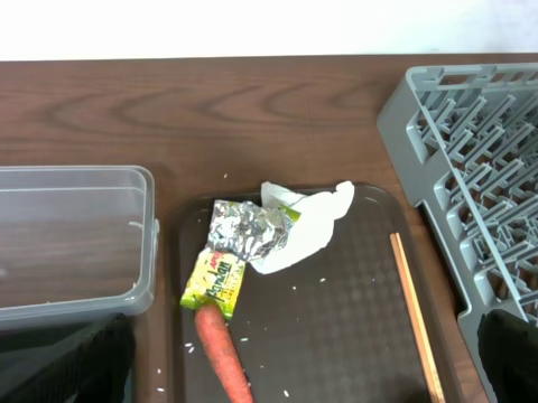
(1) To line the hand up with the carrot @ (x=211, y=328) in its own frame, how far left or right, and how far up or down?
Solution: To line the gripper up with the carrot @ (x=211, y=328) in its own frame, it should move 9.5 centimeters to the left and 19.8 centimeters down.
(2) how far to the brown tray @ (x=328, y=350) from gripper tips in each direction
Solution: Move the gripper 2.4 centimeters to the right, 24.9 centimeters down and 21.4 centimeters forward.
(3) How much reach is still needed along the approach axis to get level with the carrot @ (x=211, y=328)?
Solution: I'd say 19.6 centimeters.
